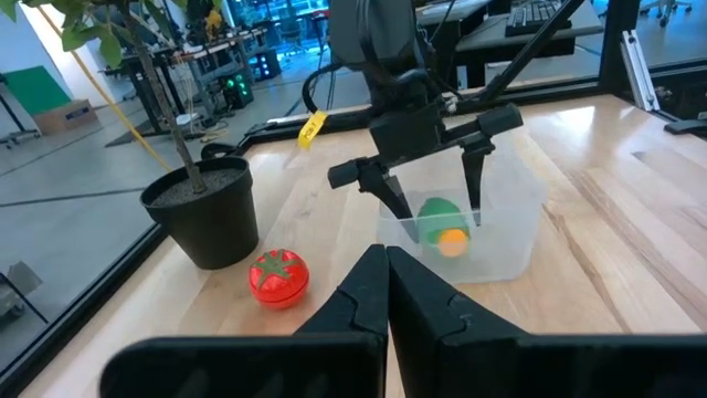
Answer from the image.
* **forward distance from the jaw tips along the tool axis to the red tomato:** 18 cm.
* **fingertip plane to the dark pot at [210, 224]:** 24 cm.
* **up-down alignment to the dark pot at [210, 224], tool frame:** Down: 9 cm.
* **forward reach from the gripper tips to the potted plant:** 23 cm.
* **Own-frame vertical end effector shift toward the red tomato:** Down.
